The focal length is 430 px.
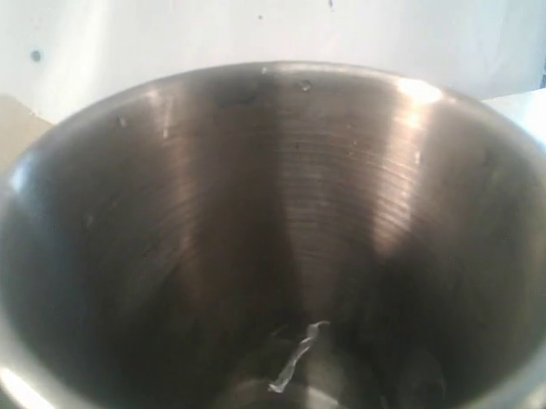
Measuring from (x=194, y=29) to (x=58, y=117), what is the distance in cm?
18.0

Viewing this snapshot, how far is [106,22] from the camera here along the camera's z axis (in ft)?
1.458

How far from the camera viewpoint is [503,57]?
66.3 centimetres

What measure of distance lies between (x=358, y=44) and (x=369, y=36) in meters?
0.019

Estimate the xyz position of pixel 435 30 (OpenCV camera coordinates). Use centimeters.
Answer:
(22.8, -24.4, 59.5)

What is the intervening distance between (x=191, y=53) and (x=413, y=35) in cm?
31.0

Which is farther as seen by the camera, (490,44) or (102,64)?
(490,44)

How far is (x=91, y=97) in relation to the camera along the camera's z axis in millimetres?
476

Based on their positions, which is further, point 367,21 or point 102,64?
point 367,21

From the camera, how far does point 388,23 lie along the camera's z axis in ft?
1.848

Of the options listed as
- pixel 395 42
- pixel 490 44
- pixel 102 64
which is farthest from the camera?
pixel 490 44

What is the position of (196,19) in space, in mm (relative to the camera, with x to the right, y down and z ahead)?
(-86, -208, 474)

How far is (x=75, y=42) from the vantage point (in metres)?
0.444

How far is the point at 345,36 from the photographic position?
0.550 meters

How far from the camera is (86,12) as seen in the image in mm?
434

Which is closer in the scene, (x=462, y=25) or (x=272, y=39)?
(x=272, y=39)

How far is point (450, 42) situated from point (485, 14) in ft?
0.213

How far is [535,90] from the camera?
2.374ft

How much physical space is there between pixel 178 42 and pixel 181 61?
0.020m

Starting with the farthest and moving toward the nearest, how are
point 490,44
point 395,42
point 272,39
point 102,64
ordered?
point 490,44
point 395,42
point 272,39
point 102,64

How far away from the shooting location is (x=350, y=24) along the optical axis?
0.544m

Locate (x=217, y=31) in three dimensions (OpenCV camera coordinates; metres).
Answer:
(-0.065, -0.200, 0.488)

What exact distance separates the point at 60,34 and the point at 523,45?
0.658 meters
